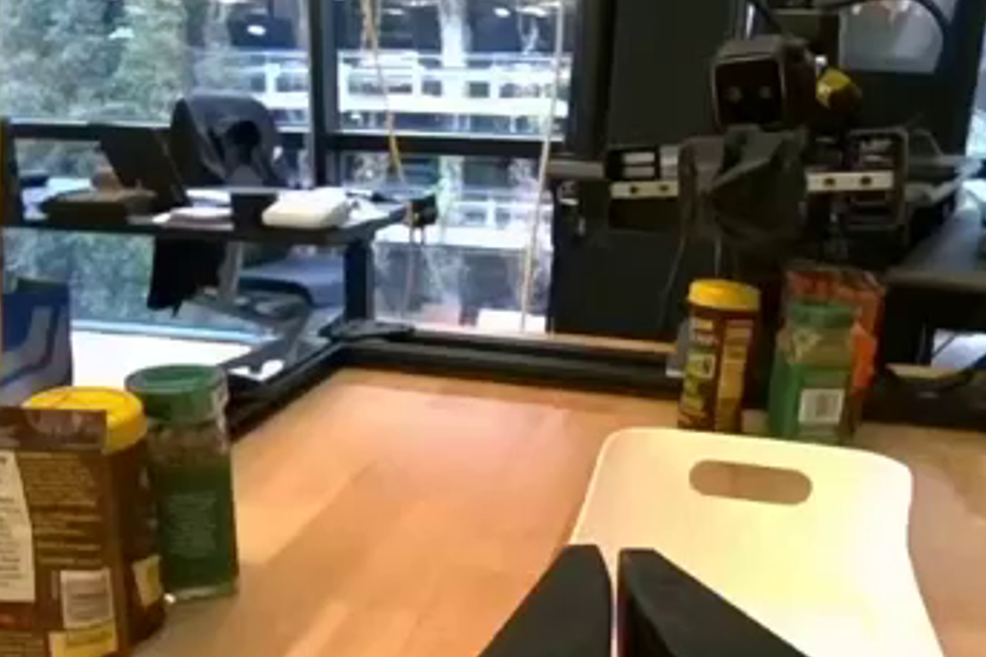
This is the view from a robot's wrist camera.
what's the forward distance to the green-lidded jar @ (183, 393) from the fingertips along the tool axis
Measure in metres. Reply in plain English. For the fingertips to be even with the green-lidded jar @ (183, 393), the arm must advance 0.295m.
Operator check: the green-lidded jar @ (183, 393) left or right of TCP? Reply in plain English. Relative to the gripper, the green-lidded jar @ (183, 393) is on the left.
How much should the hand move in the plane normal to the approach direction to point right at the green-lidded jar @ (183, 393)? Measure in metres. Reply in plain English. The sideways and vertical offset from the gripper's axis to the green-lidded jar @ (183, 393) is 0.152m to the left and 0.070m down.
